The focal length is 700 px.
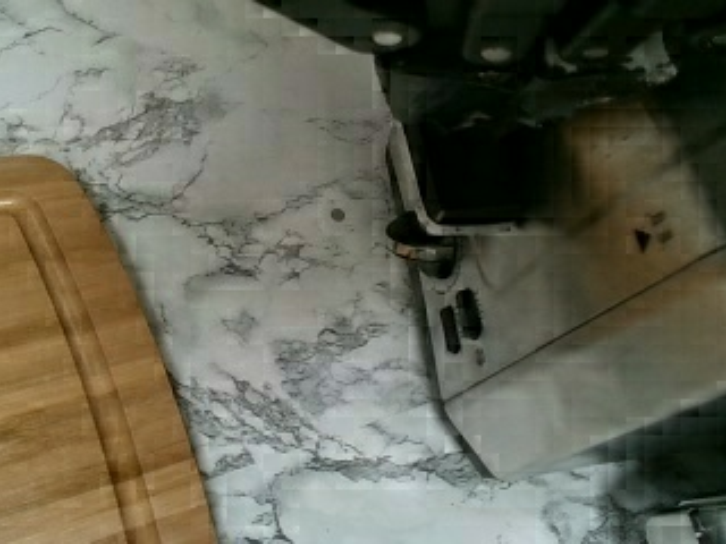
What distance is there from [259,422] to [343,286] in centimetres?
6.4

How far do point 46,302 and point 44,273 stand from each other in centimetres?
1.1

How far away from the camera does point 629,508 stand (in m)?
0.276

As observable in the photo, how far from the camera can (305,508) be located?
0.246 metres

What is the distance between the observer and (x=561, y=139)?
170 mm

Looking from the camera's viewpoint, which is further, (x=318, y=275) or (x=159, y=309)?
(x=318, y=275)

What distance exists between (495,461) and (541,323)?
6.6 cm

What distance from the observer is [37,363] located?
0.224 meters

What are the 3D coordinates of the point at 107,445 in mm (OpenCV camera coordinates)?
(-81, 55, 221)

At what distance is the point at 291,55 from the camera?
1.051ft

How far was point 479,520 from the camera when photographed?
26.0 cm

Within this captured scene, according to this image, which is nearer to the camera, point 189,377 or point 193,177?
point 189,377

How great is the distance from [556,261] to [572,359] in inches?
0.97

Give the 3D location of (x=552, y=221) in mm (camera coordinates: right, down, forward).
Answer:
(47, -13, 177)

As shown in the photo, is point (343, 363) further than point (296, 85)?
No

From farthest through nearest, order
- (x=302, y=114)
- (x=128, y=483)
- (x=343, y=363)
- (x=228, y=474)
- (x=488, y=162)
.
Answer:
(x=302, y=114) > (x=343, y=363) > (x=228, y=474) > (x=128, y=483) > (x=488, y=162)

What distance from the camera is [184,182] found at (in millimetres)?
282

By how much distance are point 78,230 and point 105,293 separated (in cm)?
2.6

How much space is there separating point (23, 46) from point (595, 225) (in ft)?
0.812

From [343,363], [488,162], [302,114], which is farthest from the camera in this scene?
[302,114]

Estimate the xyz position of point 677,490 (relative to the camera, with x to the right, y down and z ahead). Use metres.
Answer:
(0.125, 0.087, 0.285)

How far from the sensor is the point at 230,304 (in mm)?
267

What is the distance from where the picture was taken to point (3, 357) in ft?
0.728
